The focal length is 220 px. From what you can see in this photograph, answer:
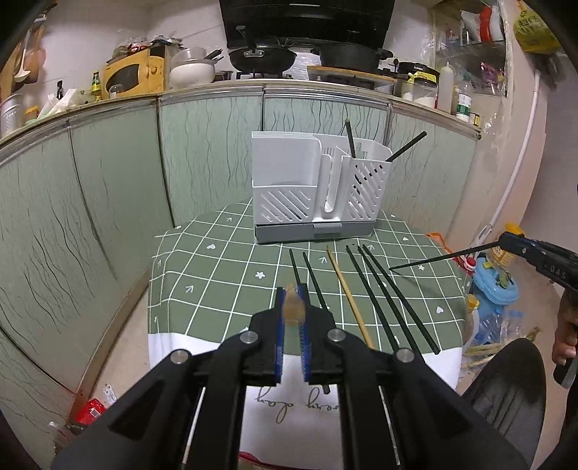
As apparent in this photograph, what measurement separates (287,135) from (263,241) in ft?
0.61

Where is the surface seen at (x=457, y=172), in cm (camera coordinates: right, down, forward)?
(71.2, -28.8, 71.0)

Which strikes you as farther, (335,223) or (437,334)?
(335,223)

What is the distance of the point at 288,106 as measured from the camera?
0.68 meters

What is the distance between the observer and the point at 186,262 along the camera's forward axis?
33.9cm

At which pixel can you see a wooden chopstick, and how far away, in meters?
[346,291], 0.310 meters

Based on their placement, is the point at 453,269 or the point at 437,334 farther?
the point at 453,269

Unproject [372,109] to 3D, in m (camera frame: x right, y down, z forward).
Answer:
(0.293, -0.462, 0.645)

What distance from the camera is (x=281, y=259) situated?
36.7 cm

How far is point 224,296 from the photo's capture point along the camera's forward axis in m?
0.30

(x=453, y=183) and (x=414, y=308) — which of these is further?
(x=453, y=183)

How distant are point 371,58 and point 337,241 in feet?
2.96

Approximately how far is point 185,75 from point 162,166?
41.3 centimetres

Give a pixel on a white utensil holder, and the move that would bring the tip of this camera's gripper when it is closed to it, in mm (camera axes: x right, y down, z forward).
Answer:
[317, 191], offset (48, -117, 233)

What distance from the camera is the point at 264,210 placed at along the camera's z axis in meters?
0.36

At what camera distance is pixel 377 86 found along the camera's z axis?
0.88 meters

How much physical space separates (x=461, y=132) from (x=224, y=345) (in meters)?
1.01

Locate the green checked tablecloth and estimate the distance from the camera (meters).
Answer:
(224, 275), 0.327 meters

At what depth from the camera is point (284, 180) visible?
1.162 ft

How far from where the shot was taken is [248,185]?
2.835 ft
